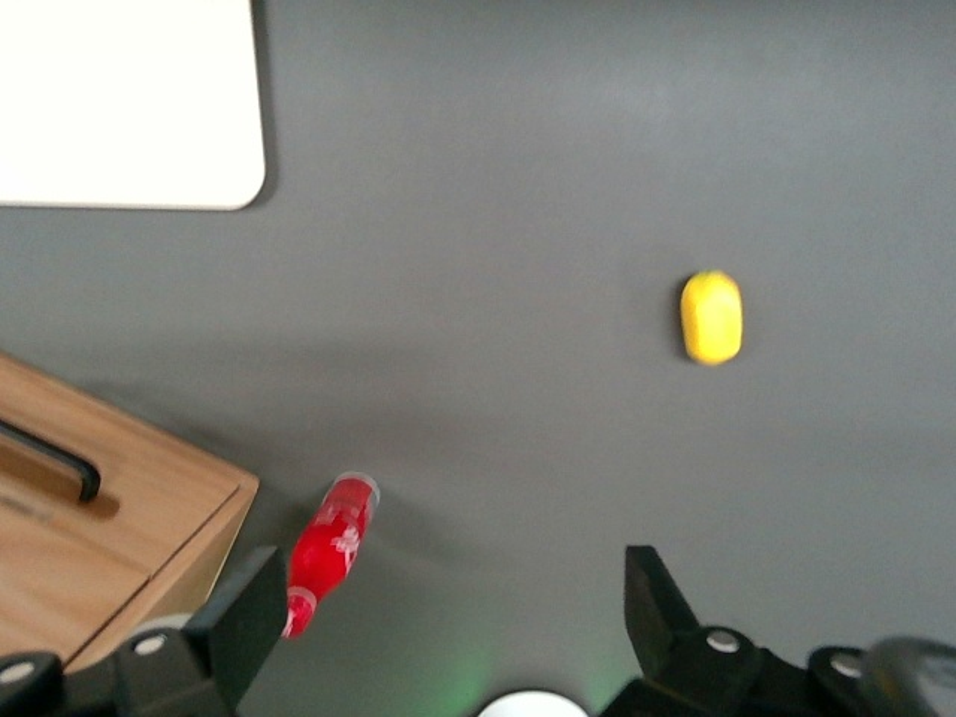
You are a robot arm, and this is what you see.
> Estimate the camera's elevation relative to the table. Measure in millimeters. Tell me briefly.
The camera is at 527 mm.
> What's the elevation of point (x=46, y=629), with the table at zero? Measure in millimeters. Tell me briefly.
It's 242 mm up.
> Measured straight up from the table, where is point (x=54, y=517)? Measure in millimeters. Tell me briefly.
Its height is 157 mm.
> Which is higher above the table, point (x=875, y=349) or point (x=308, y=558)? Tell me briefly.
Point (x=308, y=558) is higher.
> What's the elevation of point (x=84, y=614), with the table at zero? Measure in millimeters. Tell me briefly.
Its height is 222 mm.
